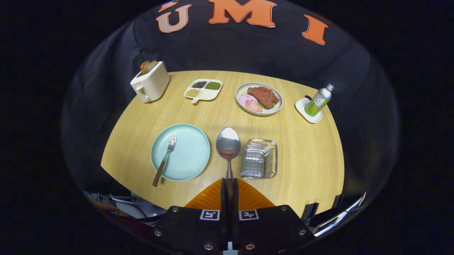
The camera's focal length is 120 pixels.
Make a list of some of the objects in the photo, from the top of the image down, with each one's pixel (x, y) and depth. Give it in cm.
- white toaster: [149, 87]; 38.1 cm
- white divided dish: [242, 89]; 47.2 cm
- white divided dish: [204, 94]; 45.8 cm
- green spray bottle: [323, 95]; 29.7 cm
- white plate with meat: [258, 98]; 43.7 cm
- white divided dish: [300, 105]; 44.3 cm
- fork with brown handle: [171, 147]; 33.9 cm
- light blue plate: [190, 155]; 33.0 cm
- metal grater: [259, 160]; 31.1 cm

